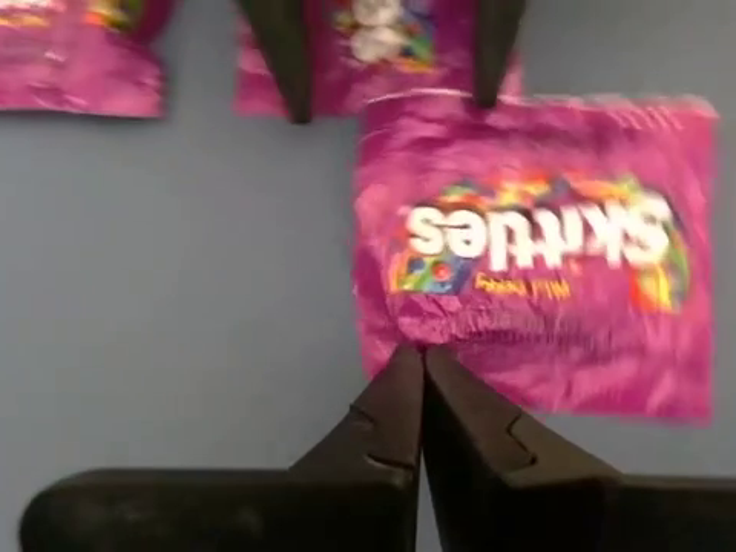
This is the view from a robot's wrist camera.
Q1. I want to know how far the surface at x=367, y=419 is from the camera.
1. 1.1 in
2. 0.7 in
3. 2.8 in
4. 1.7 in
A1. 3. 2.8 in

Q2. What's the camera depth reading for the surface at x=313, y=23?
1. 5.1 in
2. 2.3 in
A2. 1. 5.1 in

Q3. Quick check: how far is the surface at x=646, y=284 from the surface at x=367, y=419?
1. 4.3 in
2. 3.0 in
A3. 2. 3.0 in

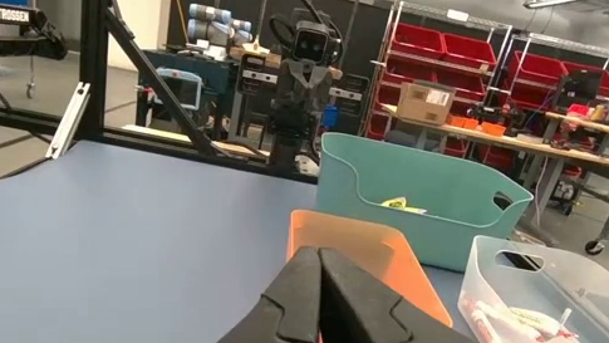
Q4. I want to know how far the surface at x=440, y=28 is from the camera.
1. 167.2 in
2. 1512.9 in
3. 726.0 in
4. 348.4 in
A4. 1. 167.2 in

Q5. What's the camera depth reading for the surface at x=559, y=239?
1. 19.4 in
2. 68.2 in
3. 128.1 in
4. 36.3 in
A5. 3. 128.1 in

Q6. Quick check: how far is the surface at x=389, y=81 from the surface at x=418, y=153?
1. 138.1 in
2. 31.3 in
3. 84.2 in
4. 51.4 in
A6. 1. 138.1 in

